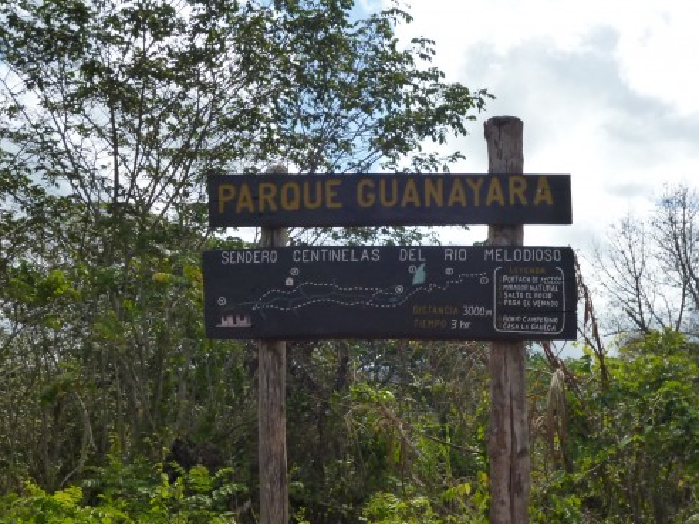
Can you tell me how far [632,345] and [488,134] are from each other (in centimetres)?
235

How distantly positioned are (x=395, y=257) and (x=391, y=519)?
102 inches

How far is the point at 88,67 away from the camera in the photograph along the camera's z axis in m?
12.0

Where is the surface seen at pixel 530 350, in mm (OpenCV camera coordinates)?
(1802, 877, 10734)

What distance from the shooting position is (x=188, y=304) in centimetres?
1235

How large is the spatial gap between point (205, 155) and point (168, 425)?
3.22 m

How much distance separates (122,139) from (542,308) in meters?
7.86

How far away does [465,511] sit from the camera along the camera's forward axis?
26.1 feet

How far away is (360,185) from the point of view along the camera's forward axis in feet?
20.0

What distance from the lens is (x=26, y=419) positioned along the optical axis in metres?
13.6

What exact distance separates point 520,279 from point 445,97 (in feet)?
27.5

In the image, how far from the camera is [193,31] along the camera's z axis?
12468 mm

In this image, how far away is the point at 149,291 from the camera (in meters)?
12.0

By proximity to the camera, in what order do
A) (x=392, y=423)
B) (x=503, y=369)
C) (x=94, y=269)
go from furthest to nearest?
(x=94, y=269) → (x=392, y=423) → (x=503, y=369)

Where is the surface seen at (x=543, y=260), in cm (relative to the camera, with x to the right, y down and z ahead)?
(106, -1, 592)

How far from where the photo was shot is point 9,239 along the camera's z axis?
12.4 metres

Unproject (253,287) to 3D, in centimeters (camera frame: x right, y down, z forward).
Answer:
(-54, 14, 613)

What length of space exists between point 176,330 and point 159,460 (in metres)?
1.50

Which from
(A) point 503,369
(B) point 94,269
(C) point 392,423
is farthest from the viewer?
(B) point 94,269

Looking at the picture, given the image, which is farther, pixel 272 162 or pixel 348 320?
pixel 272 162

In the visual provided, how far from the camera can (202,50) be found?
12415 millimetres

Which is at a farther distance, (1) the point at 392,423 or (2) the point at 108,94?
(2) the point at 108,94

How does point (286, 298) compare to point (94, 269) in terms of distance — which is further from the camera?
point (94, 269)
